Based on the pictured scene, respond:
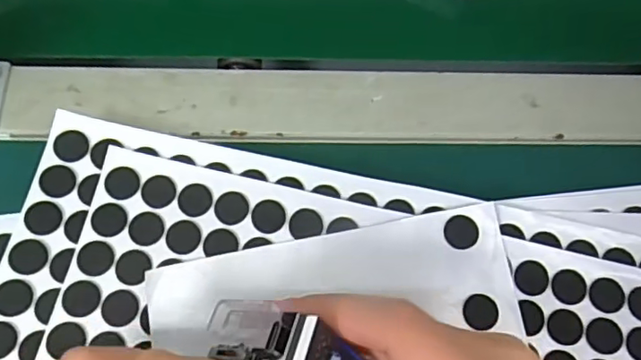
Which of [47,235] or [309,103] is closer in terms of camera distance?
[47,235]

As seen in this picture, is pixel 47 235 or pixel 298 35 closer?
pixel 47 235

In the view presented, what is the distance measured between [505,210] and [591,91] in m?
0.10

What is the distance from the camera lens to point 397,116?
292 millimetres

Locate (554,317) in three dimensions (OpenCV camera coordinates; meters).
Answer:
(0.100, 0.058, 0.243)

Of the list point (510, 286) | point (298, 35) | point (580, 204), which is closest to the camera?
point (510, 286)

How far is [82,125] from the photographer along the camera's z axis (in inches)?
10.24

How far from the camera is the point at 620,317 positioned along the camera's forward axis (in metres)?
0.24

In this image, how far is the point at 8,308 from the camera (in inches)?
9.25

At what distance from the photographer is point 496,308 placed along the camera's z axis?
0.782ft

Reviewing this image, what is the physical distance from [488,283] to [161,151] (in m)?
0.15

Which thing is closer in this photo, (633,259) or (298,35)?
(633,259)

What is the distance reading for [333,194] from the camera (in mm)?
257

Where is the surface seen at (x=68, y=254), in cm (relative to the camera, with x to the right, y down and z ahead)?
(-10.7, 3.1, 24.4)

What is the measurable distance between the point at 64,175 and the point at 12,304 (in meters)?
0.06

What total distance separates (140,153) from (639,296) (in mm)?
228

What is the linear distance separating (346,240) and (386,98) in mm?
86

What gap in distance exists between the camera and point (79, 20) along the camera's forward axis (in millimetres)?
762

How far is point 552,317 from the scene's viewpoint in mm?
243

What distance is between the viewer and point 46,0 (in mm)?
739

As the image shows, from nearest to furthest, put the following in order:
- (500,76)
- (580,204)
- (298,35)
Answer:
(580,204) < (500,76) < (298,35)

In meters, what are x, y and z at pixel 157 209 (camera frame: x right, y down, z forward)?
(-0.071, 0.013, 0.251)

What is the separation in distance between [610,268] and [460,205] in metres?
0.07
